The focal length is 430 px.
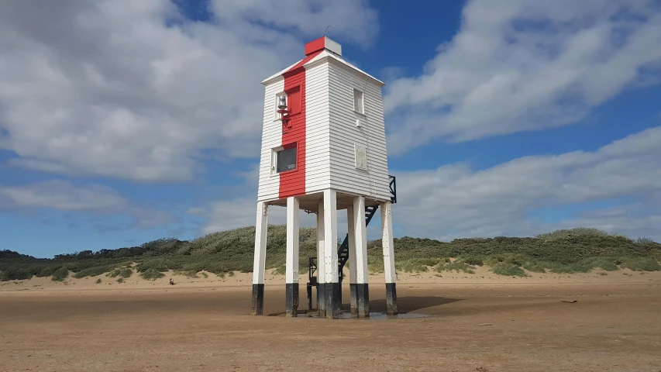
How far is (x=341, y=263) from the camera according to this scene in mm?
20422

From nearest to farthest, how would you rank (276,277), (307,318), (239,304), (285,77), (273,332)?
(273,332) < (307,318) < (285,77) < (239,304) < (276,277)

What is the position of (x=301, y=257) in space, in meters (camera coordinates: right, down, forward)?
(-3.20, 7.80, 47.28)

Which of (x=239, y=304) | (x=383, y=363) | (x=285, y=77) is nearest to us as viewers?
(x=383, y=363)

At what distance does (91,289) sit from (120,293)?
5.78 meters

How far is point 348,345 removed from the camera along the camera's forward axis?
977 centimetres

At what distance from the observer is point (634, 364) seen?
7.25 m

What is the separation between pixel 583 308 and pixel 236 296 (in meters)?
21.0

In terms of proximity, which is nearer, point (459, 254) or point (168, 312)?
point (168, 312)

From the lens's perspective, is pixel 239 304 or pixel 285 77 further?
pixel 239 304

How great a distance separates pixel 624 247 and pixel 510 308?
36266mm

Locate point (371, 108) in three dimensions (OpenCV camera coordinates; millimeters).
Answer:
(1916, -3633, 20281)

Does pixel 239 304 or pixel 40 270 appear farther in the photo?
pixel 40 270

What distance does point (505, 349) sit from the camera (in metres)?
8.77

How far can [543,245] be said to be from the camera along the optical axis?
47.0 metres

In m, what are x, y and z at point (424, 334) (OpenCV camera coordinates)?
(2.45, 3.88, 11.37)

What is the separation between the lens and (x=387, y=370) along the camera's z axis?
23.1 ft

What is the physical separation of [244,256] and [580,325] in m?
41.4

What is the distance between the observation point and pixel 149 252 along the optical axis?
194ft

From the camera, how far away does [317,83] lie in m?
18.7

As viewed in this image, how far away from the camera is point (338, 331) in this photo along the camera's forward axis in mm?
12531

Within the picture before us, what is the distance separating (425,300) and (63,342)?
17.9 metres

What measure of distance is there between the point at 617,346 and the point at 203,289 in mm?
31421
